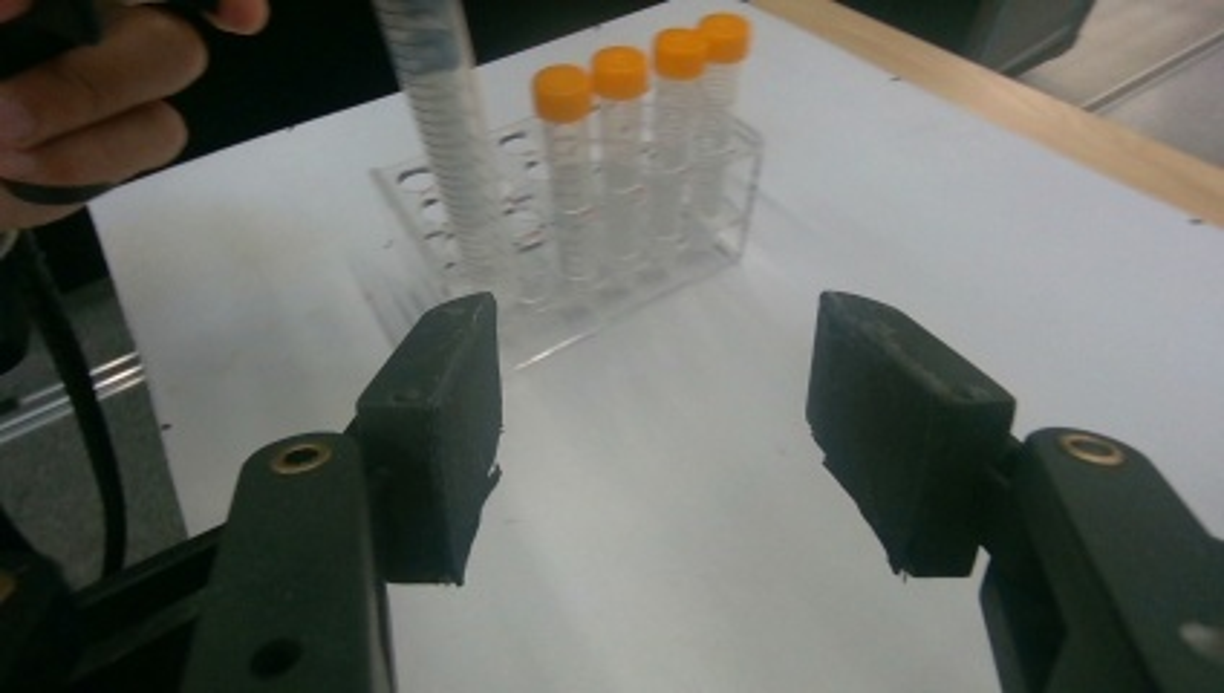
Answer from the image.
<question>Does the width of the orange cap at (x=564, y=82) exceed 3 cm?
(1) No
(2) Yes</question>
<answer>1</answer>
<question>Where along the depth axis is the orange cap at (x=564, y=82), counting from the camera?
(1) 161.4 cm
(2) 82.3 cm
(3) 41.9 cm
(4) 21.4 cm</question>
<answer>4</answer>
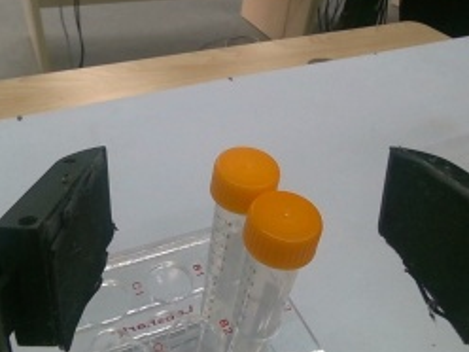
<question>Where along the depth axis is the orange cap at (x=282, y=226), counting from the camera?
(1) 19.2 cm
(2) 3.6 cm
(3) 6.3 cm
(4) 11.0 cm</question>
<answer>4</answer>
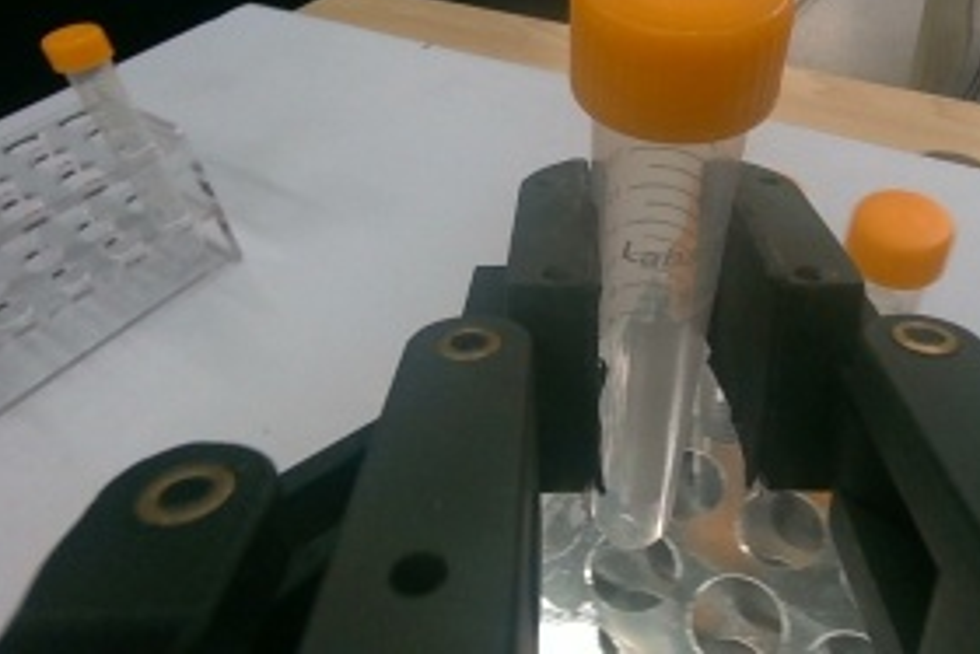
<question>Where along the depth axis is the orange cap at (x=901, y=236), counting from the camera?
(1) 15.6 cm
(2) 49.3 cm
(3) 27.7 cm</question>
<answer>1</answer>
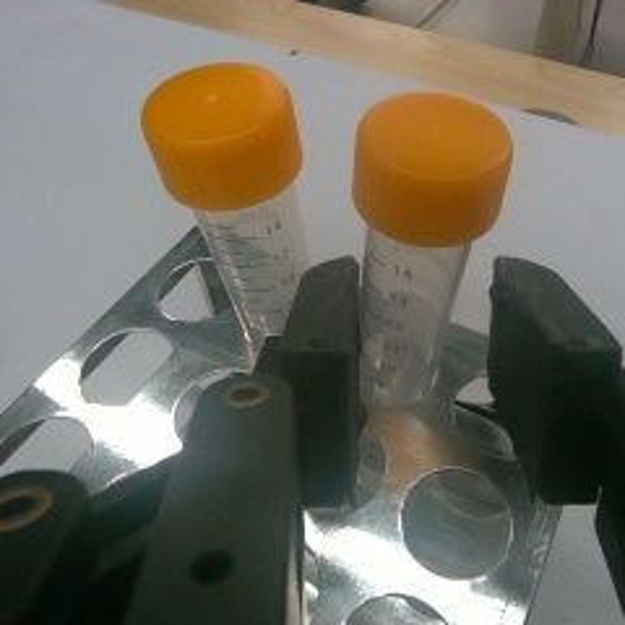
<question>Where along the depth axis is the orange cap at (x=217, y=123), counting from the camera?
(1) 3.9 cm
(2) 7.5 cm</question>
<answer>2</answer>
